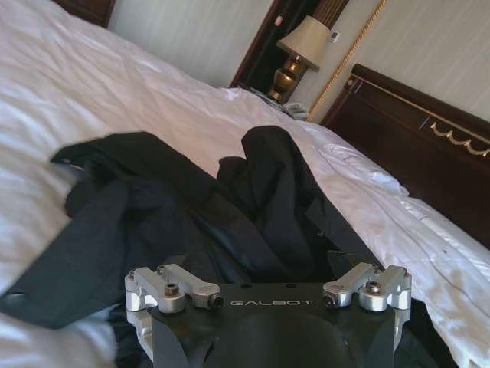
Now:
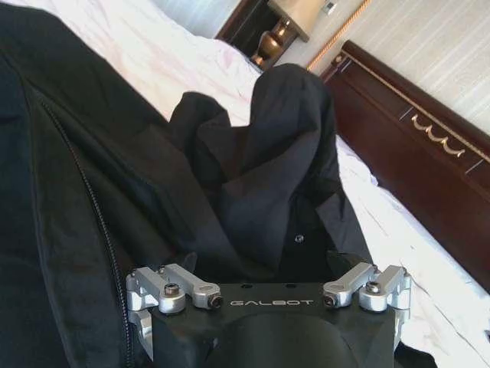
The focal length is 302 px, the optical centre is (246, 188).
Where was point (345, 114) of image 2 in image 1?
[365, 132]
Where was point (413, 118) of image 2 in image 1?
[432, 126]
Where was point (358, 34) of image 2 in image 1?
[365, 57]
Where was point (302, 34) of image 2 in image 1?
[311, 65]
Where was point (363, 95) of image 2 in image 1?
[379, 112]
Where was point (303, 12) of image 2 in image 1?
[309, 46]
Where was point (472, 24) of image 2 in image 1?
[473, 30]
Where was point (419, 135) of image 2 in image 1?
[441, 141]
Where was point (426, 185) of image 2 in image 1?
[458, 188]
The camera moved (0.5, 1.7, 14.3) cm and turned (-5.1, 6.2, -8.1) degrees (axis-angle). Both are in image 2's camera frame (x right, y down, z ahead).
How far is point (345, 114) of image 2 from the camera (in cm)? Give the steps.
In image 1: (365, 132)
Lens distortion: small
Corrected for the turn = (365, 132) rotated by (5.1, -6.2, 8.1) degrees = (339, 121)
Parallax in y = 121 − 114 = 7 px, too small to triangulate
Estimated depth ≈ 208.3 cm
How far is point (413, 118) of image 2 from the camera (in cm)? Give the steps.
In image 1: (432, 126)
Lens distortion: small
Corrected for the turn = (432, 126) rotated by (5.1, -6.2, 8.1) degrees = (401, 126)
Parallax in x = 401 − 413 = -12 px
Pixels from centre = 401 − 246 = 155 px
Depth = (focal length × move right − pixels from centre × move ahead) ÷ parallax = (302 × 0.5 − 155 × 14.3) ÷ (-12) = (151 − 2216.5) ÷ (-12) = -2065.5 ÷ (-12) = 172.1 cm
